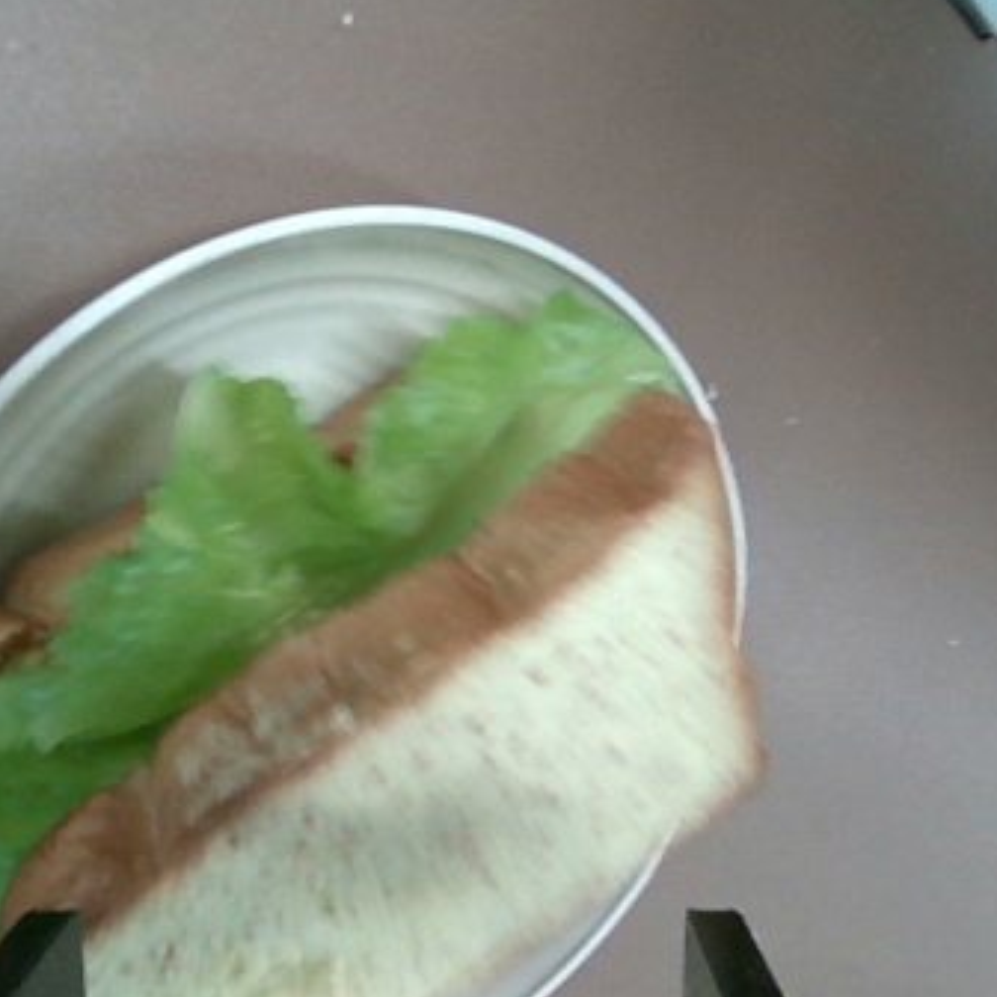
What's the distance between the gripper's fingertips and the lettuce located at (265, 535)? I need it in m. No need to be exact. 0.07 meters
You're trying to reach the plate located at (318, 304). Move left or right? left
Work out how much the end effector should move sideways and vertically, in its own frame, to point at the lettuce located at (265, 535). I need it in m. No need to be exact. left by 0.02 meters, up by 0.06 meters
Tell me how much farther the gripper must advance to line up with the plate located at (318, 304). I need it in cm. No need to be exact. 7 centimeters
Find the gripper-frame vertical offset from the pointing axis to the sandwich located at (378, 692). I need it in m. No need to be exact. up by 0.03 meters
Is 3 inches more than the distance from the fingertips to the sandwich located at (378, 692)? yes
